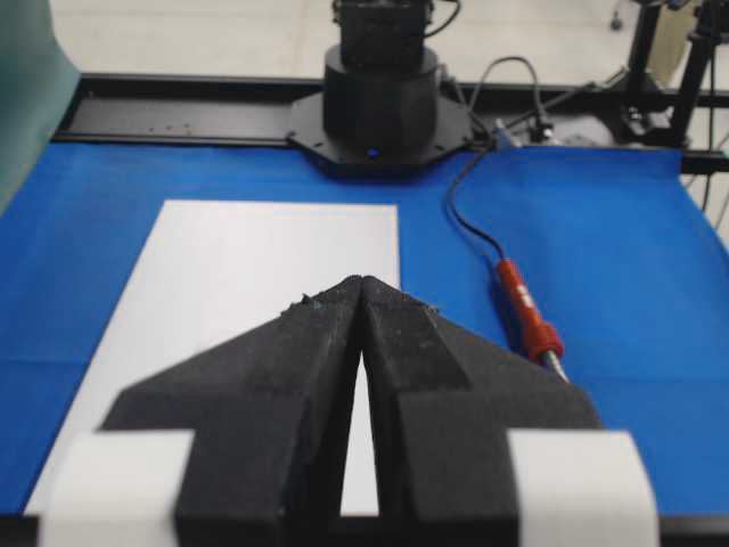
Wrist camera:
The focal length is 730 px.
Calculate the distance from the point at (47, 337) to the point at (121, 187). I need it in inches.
8.2 inches
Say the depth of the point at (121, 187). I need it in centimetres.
68.6 centimetres
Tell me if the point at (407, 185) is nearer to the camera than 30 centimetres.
nope
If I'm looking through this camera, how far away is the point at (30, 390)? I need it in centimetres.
48.1 centimetres
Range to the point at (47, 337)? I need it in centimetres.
52.1 centimetres
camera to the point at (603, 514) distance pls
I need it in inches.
2.5 inches
